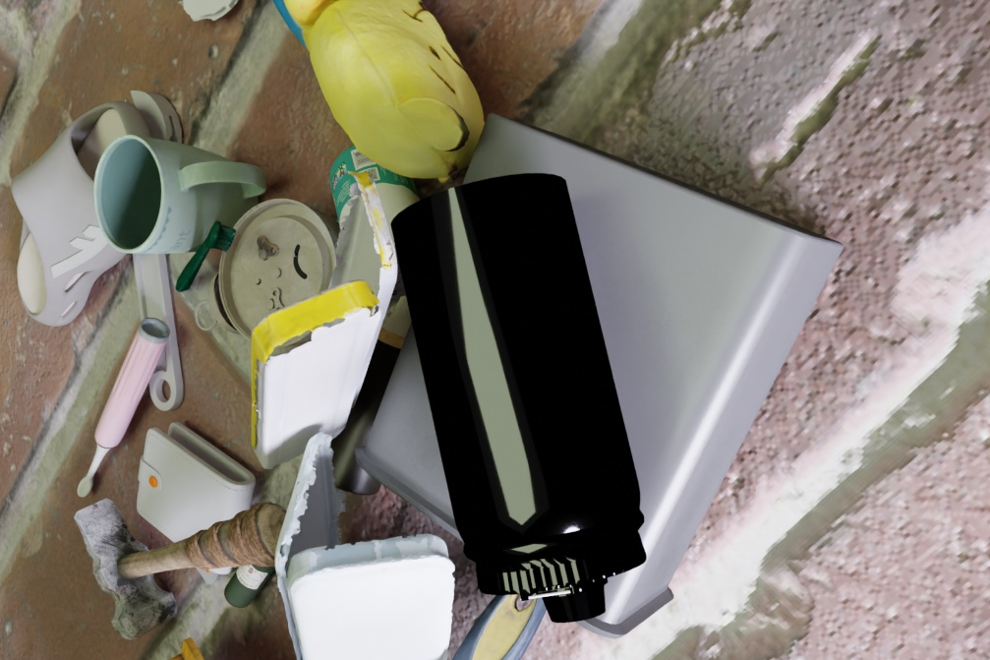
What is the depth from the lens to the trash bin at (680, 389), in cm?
50.2
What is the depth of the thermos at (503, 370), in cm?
42.0
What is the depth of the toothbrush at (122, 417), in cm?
80.8
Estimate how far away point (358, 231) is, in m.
0.554
